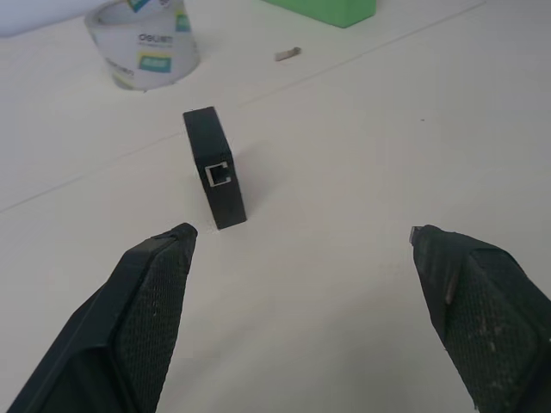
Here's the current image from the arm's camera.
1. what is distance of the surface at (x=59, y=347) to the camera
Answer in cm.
Maybe 5.7 cm.
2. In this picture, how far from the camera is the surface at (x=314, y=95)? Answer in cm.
Its depth is about 28.6 cm.
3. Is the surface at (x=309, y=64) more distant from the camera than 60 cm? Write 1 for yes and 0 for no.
0
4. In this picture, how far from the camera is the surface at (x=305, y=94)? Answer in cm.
That's 28.8 cm.
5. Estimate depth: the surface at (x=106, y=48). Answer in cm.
Estimated at 29.8 cm.
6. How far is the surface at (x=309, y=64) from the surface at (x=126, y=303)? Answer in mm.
My estimate is 307 mm.
